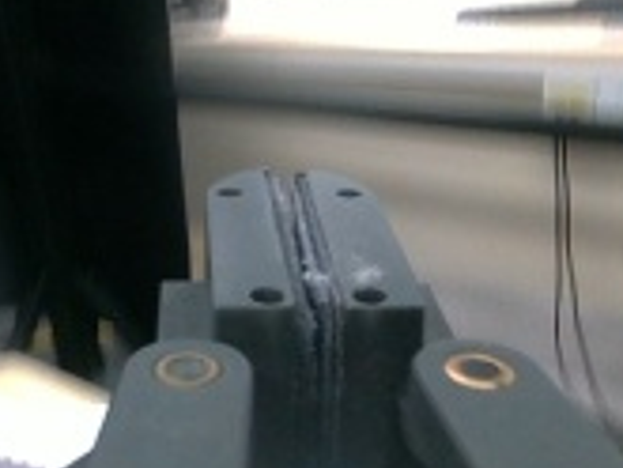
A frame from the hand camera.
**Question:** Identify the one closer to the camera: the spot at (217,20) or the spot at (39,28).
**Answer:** spot at (39,28)

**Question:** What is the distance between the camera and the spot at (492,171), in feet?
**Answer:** 5.1

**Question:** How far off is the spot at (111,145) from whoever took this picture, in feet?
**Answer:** 4.9

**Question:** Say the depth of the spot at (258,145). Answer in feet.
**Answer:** 5.8

